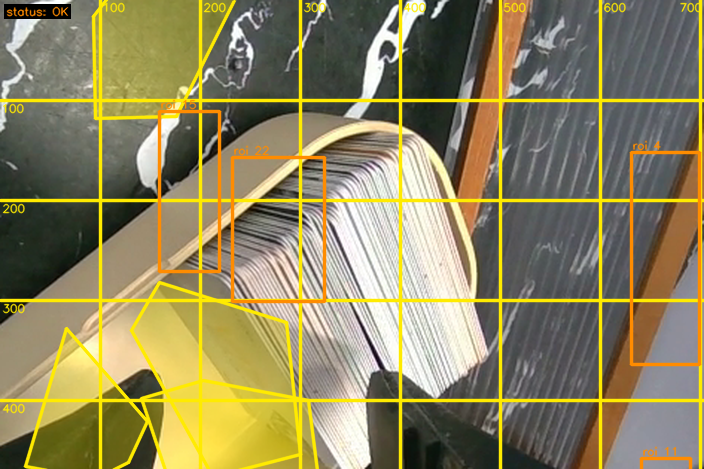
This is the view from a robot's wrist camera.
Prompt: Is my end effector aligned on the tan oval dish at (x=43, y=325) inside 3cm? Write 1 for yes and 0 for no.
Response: 0

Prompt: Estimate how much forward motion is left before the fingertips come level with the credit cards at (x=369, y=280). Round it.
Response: About 2cm

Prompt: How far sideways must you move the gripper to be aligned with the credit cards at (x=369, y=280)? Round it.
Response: Right 3cm

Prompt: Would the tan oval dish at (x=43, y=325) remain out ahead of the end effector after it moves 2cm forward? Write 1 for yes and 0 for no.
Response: 0

